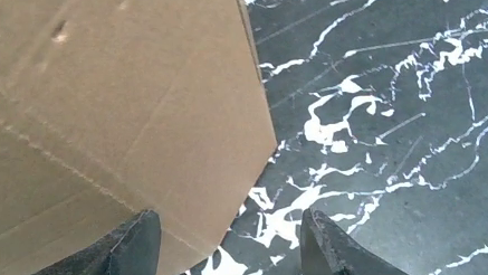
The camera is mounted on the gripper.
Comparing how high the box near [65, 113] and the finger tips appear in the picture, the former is higher.
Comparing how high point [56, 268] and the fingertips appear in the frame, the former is lower.
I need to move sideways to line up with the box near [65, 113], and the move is 3.8 cm to the left.
